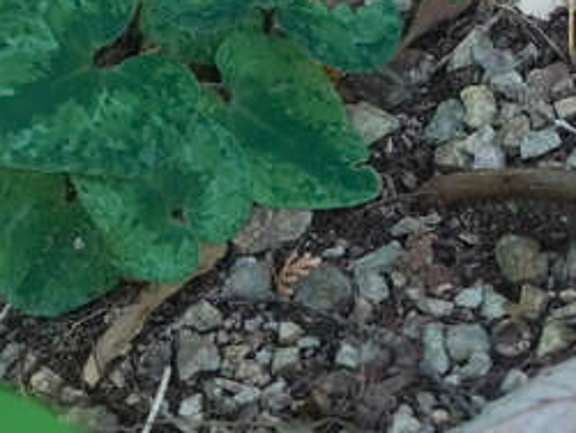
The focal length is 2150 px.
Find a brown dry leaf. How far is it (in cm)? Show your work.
Location: (141, 316)
Edges: (84, 371), (224, 245)
Apparent size = √((224 − 84)² + (371 − 245)²) = 188 px
Actual size ≈ 5.6 cm
Distance from the camera = focal length × actual size ÷ apparent size = 2150 × 5.6 ÷ 188 = 64.0 cm
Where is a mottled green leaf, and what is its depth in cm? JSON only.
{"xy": [63, 79], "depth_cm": 64.5}
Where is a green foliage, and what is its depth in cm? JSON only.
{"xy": [132, 84], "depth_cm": 64.4}
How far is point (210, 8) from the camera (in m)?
0.658
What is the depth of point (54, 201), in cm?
65.8
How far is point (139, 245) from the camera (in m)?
0.627
